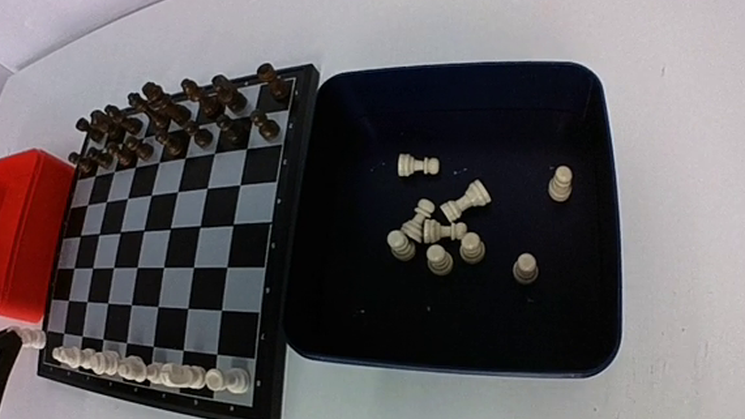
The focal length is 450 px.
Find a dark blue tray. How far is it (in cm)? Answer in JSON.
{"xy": [502, 123], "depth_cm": 29.6}
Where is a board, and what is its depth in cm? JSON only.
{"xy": [171, 265], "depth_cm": 33.0}
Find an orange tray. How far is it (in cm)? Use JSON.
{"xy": [21, 265], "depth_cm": 35.8}
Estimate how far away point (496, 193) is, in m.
0.29
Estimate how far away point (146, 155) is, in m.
0.36
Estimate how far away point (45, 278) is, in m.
0.39
